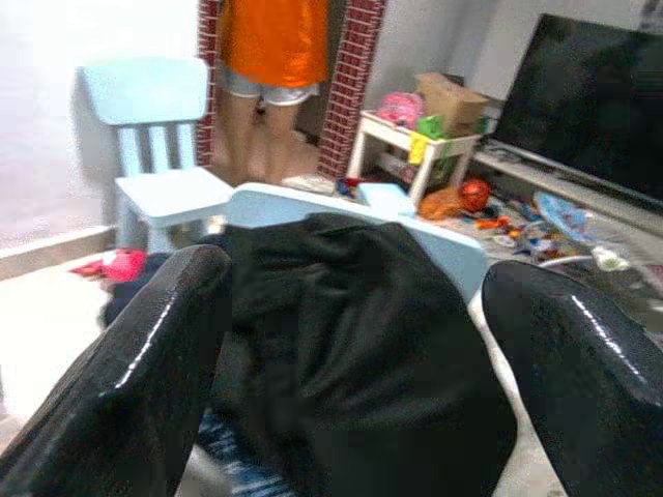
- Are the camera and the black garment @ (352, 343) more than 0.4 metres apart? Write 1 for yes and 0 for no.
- 0
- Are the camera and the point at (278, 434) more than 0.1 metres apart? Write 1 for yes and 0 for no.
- 1
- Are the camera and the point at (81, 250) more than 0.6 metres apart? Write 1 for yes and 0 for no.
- 1
